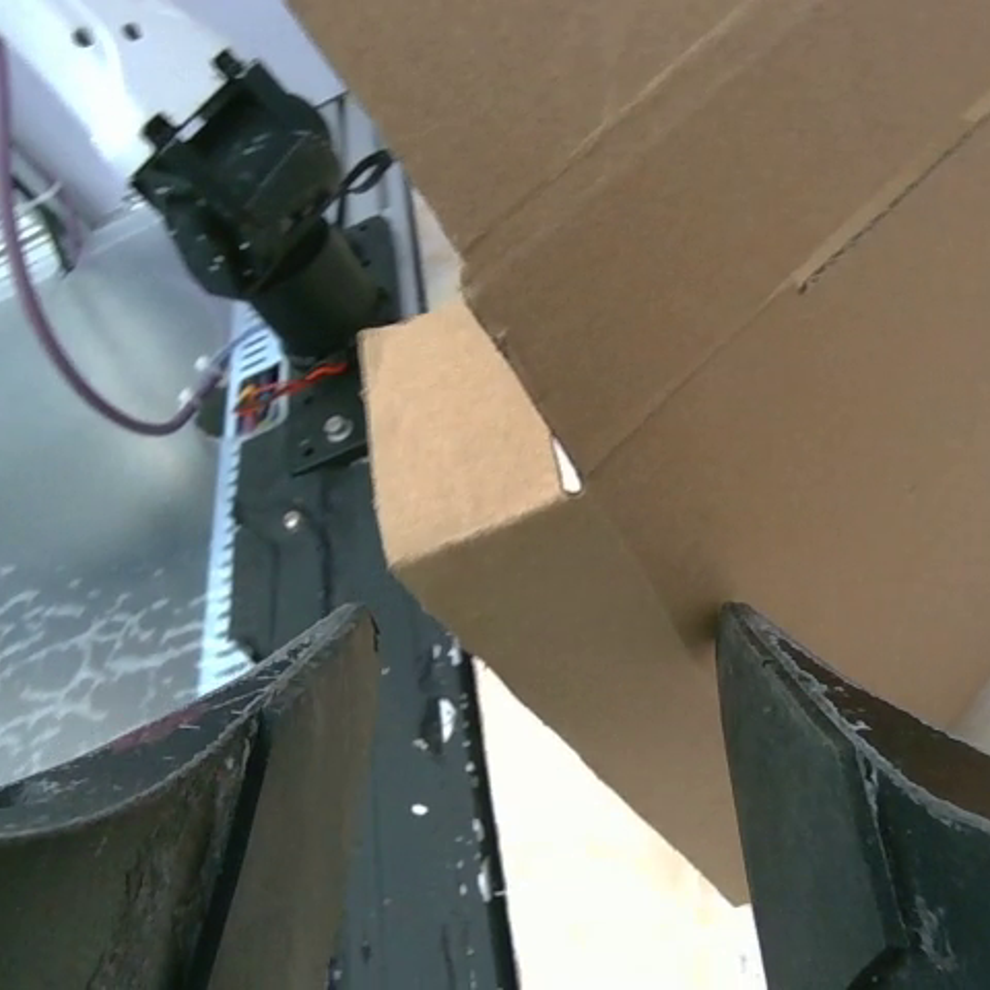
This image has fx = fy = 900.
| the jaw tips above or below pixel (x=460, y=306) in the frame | below |
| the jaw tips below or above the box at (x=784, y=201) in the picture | below |
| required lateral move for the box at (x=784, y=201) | right |
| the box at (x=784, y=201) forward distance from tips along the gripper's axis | 2.5 cm |
